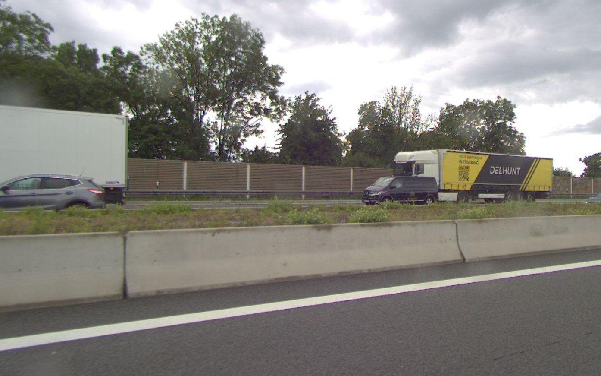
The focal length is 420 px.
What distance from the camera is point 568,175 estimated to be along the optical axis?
5470cm

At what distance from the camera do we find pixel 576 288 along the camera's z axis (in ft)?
19.4

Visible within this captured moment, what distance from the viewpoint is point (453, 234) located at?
8.32 metres

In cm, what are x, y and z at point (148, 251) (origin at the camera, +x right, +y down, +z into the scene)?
(-201, 80, 580)

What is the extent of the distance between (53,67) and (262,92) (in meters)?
17.2

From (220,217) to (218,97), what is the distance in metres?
30.8

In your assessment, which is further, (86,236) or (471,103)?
(471,103)

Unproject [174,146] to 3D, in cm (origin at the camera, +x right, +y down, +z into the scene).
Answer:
(-988, -318, 3431)

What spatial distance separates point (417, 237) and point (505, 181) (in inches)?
1197

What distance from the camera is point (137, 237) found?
19.0 feet

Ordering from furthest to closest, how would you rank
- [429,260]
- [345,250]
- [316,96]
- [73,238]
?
[316,96], [429,260], [345,250], [73,238]

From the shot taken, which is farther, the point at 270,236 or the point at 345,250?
the point at 345,250

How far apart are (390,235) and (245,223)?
8.53 ft

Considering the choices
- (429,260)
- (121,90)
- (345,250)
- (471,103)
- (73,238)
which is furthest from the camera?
(471,103)

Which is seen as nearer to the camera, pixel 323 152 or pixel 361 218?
pixel 361 218

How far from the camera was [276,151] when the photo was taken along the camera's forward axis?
40.6 meters

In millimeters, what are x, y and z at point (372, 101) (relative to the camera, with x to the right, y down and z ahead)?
(8413, -9661, 48924)

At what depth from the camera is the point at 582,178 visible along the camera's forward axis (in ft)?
184

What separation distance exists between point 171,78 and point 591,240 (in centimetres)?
3332

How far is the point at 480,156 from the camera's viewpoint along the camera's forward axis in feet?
108

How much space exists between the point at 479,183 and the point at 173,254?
31.2m

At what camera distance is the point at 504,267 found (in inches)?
292

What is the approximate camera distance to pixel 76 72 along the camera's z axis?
115 feet
